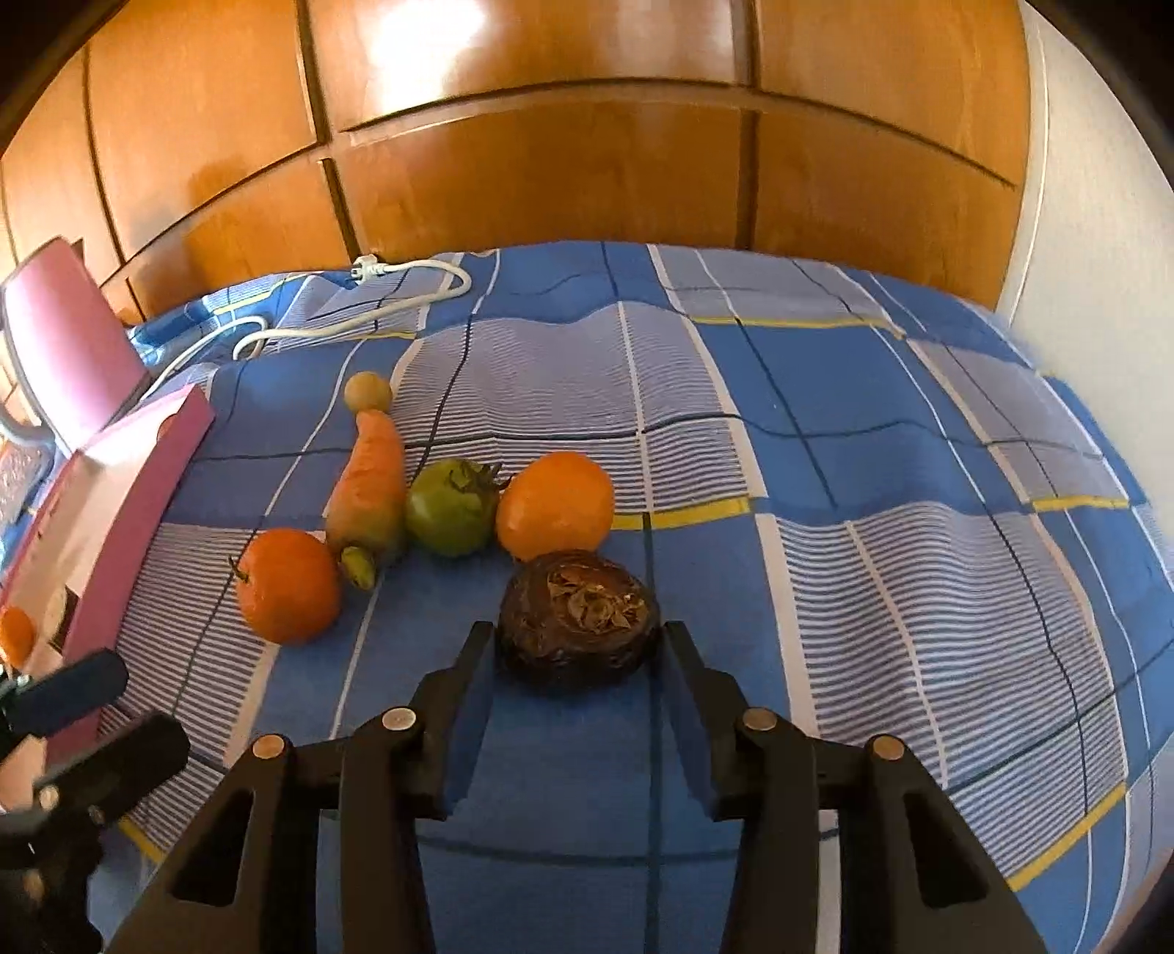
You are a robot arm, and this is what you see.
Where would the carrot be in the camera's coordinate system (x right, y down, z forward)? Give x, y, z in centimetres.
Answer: (-6.8, -0.1, 13.5)
